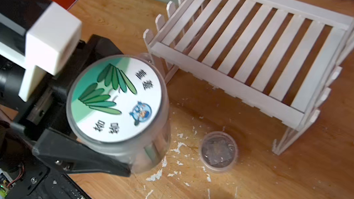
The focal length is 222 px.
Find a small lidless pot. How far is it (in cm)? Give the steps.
Location: (218, 151)
Opposite edges: (218, 131), (218, 172)
Size in pixels = 172 - 131 = 41 px
True size: about 7.0 cm
Depth = focal length * true size / size in pixels = 222 * 7.0 / 41 = 37.9 cm
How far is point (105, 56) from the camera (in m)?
0.226
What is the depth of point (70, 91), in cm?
18.3
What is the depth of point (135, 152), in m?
0.181
